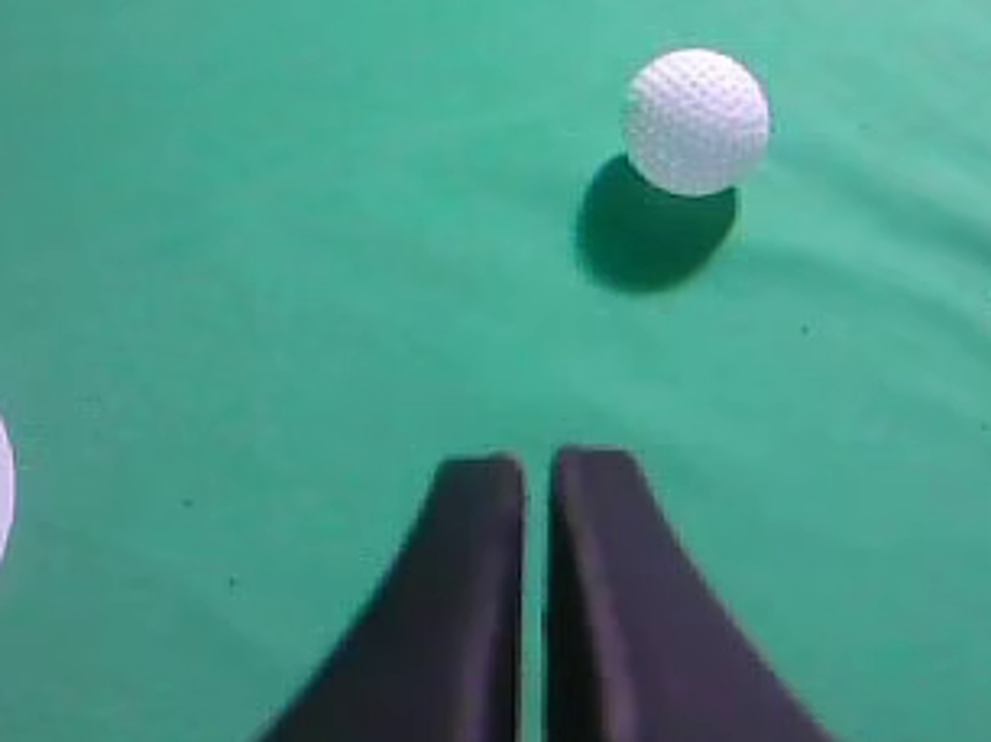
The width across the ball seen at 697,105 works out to 3.7 centimeters.
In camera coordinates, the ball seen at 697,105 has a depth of 41.5 centimeters.
